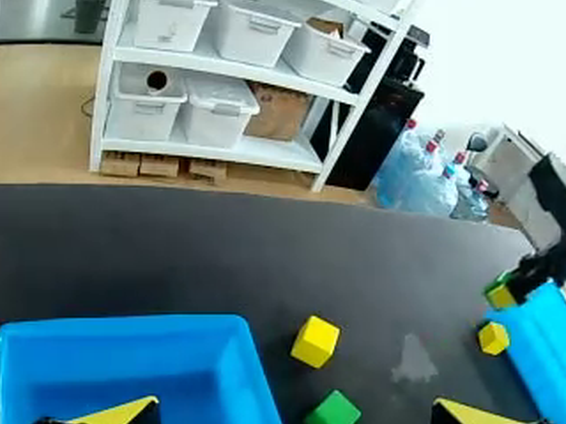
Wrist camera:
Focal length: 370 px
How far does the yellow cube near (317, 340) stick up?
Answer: 29mm
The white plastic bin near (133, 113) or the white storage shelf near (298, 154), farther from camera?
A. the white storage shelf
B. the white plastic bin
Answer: A
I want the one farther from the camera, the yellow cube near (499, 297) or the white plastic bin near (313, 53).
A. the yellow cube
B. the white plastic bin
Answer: B
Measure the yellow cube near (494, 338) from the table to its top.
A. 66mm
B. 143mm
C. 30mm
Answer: C
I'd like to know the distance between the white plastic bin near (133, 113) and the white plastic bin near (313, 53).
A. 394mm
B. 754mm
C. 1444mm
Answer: B
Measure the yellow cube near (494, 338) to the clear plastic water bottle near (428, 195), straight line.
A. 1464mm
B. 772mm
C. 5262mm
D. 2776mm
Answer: A
